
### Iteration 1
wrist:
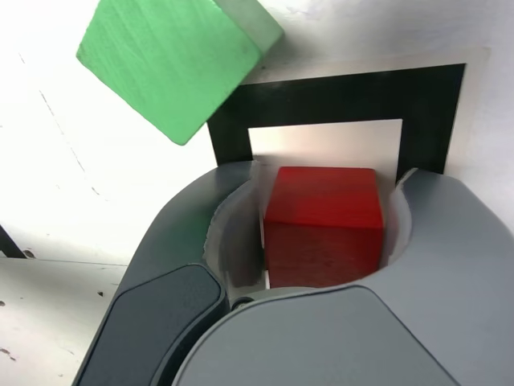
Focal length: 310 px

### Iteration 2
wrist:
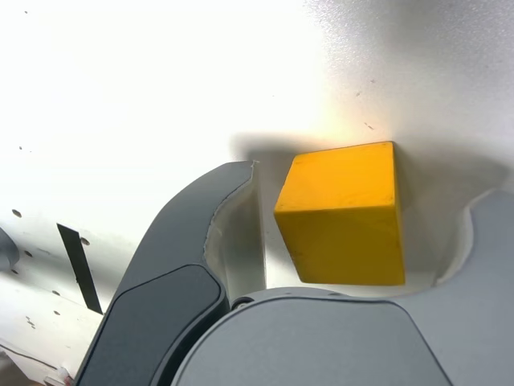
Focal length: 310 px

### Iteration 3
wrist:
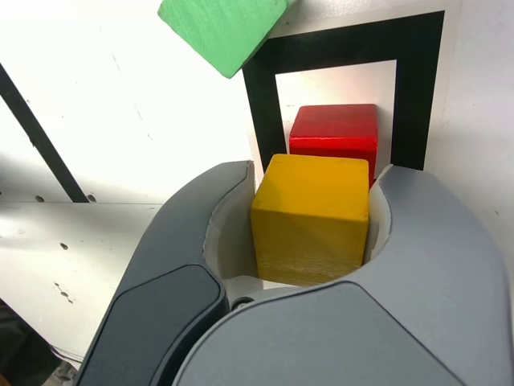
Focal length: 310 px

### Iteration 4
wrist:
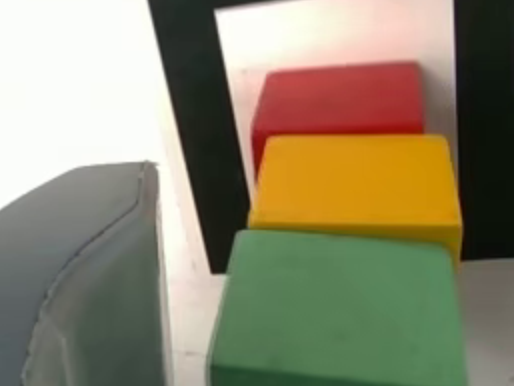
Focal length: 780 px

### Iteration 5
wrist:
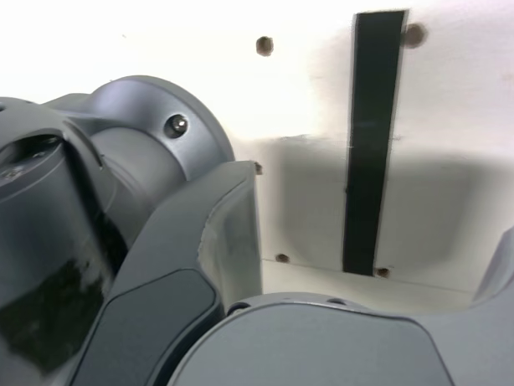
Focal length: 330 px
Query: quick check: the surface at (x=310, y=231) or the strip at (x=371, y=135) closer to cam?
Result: The strip at (x=371, y=135).
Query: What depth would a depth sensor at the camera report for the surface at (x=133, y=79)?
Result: Roughly 17.6 centimeters from the viewpoint.
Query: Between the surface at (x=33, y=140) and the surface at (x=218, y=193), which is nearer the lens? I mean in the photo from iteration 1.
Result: The nearer one is the surface at (x=218, y=193).
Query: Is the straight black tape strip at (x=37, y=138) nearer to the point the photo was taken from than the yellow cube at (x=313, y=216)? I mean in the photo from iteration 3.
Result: Nope
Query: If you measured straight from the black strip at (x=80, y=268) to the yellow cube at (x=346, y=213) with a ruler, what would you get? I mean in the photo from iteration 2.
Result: Close to 27.5 centimeters.
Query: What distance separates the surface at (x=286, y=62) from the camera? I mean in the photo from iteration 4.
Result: Somewhere near 22.4 centimeters.
